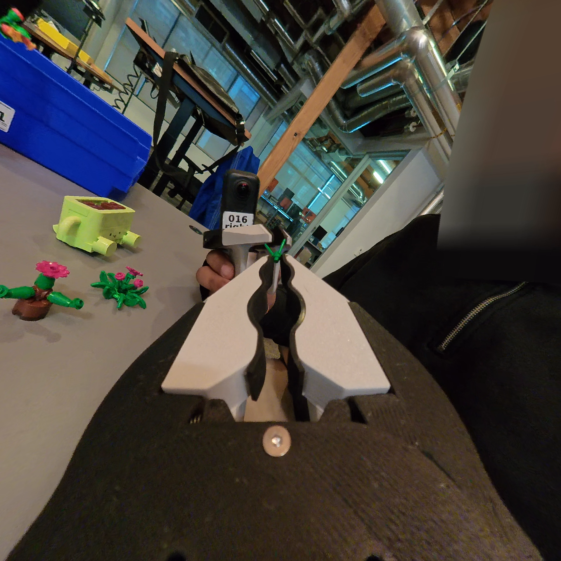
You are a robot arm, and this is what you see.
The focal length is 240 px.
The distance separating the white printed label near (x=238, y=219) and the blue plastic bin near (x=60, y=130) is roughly 24.9 cm.
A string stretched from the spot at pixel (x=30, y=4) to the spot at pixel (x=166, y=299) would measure 245.2 cm.
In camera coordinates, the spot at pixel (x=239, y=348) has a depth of 7.6 cm.
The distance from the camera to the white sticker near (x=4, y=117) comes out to 27.6 cm.
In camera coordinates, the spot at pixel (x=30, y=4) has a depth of 141.0 cm.
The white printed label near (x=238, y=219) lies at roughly 29.9 cm from the camera.
